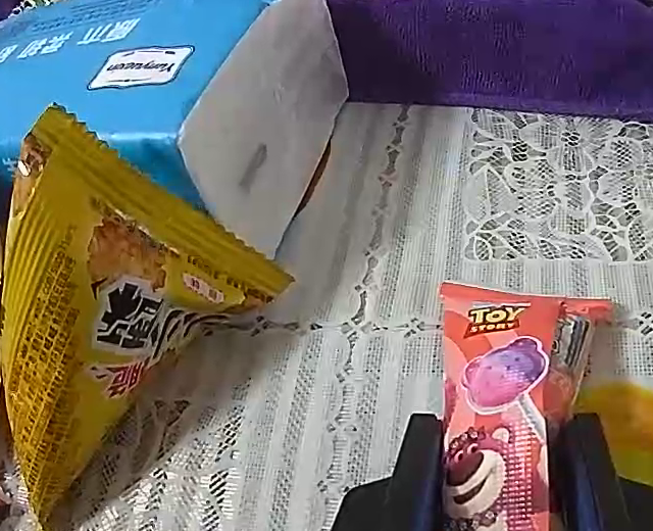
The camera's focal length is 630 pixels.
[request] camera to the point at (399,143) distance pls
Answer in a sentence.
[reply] The distance between the camera and the point at (399,143) comes out to 7.5 inches.
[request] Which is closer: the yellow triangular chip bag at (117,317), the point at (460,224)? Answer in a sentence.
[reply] Of the yellow triangular chip bag at (117,317) and the point at (460,224), the one in front from the camera's view is the yellow triangular chip bag at (117,317).
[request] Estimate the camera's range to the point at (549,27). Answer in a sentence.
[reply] From the viewpoint of this photo, the point at (549,27) is 6.7 inches away.
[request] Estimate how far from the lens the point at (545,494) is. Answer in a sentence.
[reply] By my estimate, the point at (545,494) is 3.5 inches from the camera.
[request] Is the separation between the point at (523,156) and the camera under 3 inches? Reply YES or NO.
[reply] NO.
